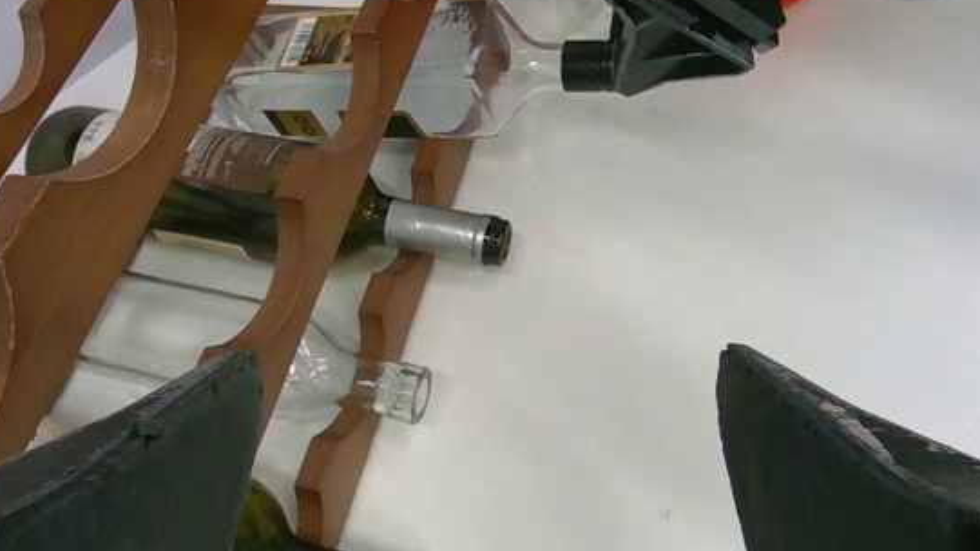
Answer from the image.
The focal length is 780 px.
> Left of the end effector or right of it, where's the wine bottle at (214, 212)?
left
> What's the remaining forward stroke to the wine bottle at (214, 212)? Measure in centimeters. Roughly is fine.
23 centimeters
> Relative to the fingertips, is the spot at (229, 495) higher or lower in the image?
lower
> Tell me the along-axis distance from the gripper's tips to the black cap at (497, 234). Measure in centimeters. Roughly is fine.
21 centimeters
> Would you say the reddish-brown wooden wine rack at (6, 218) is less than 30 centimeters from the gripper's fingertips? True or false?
true
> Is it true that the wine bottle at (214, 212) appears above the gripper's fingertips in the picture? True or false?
true
